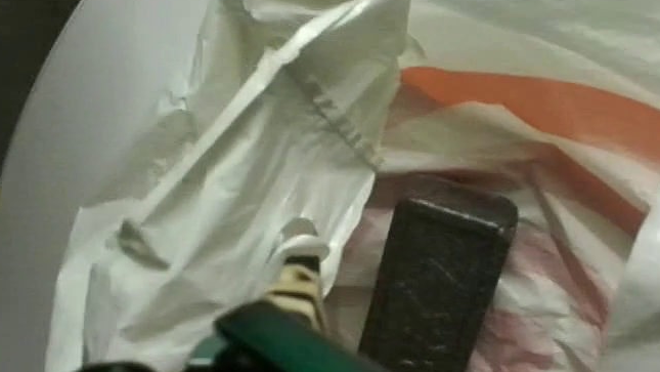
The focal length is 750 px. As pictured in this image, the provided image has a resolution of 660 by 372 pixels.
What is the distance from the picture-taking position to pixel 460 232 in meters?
0.277

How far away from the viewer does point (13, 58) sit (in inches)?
69.14

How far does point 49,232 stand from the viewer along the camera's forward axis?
1.524 feet

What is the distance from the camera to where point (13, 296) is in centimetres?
49.9

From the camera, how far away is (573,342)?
1.015ft

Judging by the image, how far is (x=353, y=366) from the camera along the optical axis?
0.334ft

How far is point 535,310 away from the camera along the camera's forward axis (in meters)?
0.311

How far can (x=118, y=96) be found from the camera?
0.407m

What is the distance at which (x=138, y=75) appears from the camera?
397 millimetres
